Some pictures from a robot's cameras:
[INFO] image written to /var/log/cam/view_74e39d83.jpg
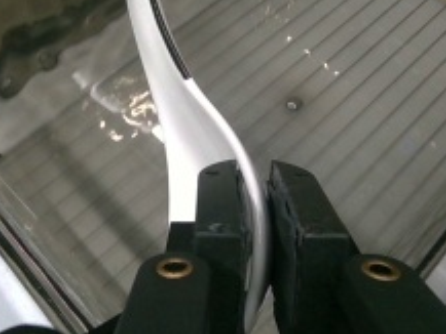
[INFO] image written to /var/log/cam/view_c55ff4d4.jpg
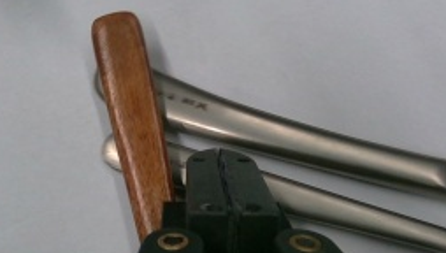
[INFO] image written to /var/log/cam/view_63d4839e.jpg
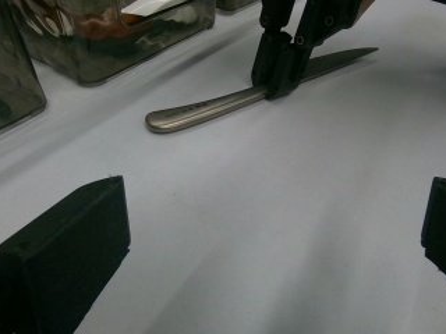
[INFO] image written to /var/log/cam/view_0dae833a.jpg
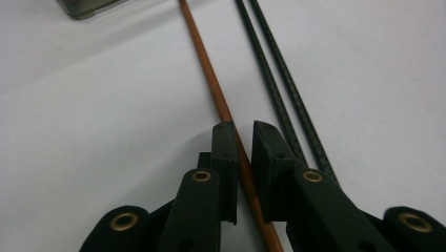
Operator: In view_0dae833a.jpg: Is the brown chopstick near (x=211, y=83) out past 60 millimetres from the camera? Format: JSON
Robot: {"estimate": true}
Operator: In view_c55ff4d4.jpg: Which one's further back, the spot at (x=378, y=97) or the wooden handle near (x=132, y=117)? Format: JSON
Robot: {"estimate": "spot at (x=378, y=97)"}
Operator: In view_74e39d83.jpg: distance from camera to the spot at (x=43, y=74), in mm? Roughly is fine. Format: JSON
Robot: {"estimate_mm": 212}
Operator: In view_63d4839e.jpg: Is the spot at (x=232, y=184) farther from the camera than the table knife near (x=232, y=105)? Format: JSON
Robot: {"estimate": false}
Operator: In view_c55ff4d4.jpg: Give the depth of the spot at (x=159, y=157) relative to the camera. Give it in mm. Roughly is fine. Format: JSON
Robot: {"estimate_mm": 89}
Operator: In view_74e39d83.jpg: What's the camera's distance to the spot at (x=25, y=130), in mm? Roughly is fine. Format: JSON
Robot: {"estimate_mm": 202}
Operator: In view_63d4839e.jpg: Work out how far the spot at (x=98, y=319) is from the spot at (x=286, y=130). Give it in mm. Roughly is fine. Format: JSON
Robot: {"estimate_mm": 146}
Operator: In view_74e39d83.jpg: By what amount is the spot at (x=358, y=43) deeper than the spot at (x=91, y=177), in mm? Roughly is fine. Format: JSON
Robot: {"estimate_mm": 39}
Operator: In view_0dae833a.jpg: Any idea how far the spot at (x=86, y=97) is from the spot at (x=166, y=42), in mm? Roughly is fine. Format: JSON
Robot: {"estimate_mm": 57}
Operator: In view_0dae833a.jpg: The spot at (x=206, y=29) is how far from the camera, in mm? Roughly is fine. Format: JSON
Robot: {"estimate_mm": 148}
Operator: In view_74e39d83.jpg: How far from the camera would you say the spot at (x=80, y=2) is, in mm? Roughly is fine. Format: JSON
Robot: {"estimate_mm": 200}
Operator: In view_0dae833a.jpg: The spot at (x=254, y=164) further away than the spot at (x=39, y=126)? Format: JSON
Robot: {"estimate": false}
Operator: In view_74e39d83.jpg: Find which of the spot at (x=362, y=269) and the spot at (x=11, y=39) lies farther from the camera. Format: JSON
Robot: {"estimate": "spot at (x=11, y=39)"}
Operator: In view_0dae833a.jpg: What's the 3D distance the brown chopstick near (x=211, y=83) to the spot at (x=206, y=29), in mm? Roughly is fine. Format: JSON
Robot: {"estimate_mm": 42}
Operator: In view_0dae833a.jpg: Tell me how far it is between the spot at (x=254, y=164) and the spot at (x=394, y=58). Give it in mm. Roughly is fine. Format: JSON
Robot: {"estimate_mm": 122}
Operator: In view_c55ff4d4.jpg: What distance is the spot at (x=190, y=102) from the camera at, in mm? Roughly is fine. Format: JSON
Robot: {"estimate_mm": 118}
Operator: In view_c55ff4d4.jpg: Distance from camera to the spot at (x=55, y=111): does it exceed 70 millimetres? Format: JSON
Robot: {"estimate": true}
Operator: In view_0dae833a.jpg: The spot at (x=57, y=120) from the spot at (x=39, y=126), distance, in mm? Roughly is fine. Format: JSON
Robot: {"estimate_mm": 9}
